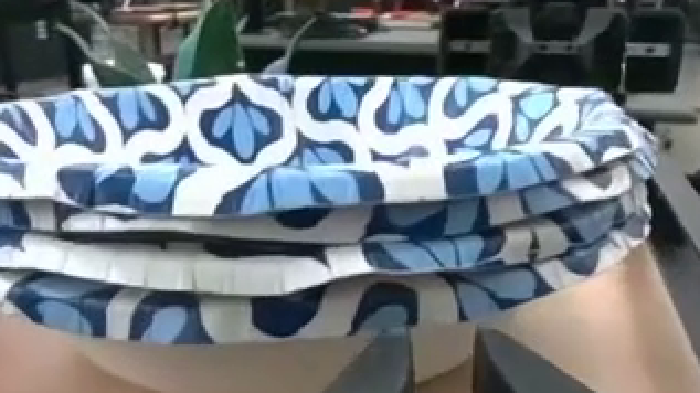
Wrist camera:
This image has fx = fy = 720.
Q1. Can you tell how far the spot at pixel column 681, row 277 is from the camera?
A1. Maybe 19.0 centimetres.

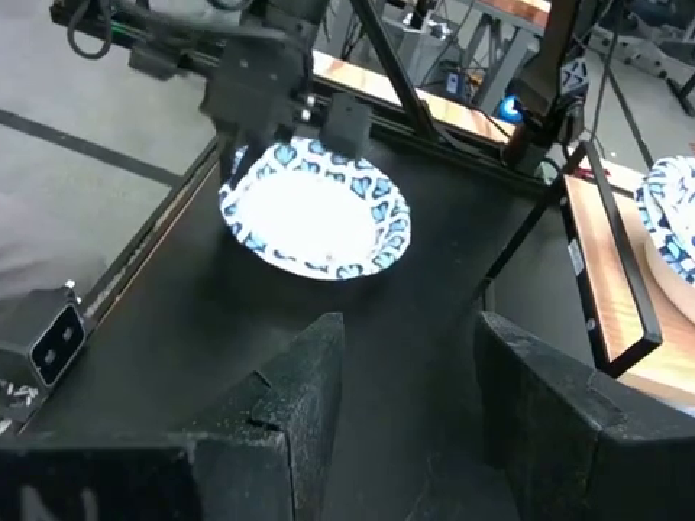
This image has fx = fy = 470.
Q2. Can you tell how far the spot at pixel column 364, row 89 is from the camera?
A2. Maybe 72.8 centimetres.

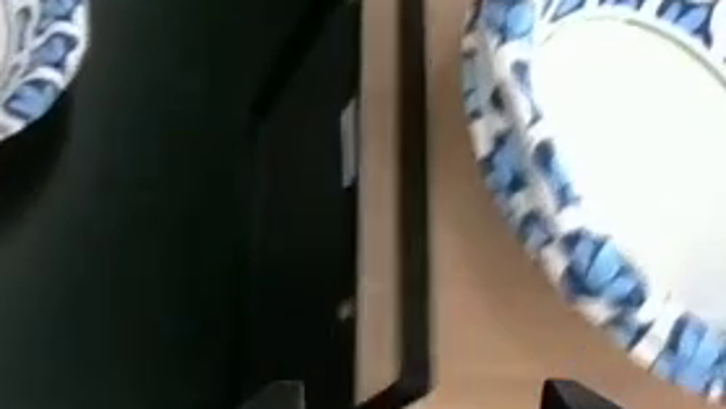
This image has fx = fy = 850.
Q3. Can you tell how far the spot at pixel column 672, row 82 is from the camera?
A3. Maybe 34.7 centimetres.

